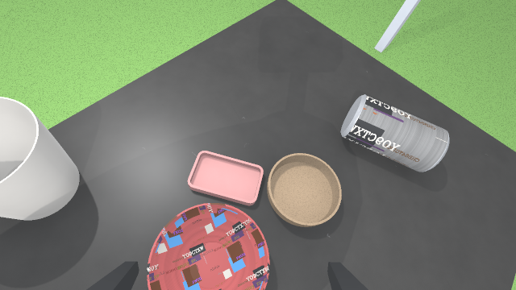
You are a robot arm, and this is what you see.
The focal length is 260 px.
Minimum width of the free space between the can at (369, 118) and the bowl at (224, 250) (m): 0.18 metres
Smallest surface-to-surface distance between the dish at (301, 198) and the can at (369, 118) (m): 0.05 metres
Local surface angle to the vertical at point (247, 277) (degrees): 49 degrees
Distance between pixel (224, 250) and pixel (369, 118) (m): 0.24 metres
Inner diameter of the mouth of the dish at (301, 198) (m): 0.09 metres
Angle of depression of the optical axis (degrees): 60 degrees
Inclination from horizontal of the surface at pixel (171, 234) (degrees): 48 degrees
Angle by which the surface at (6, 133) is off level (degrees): 84 degrees
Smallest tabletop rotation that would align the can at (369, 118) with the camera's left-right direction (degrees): 25 degrees
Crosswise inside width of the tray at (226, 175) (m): 0.05 metres
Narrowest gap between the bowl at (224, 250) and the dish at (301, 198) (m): 0.03 metres
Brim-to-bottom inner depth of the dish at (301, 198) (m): 0.02 metres
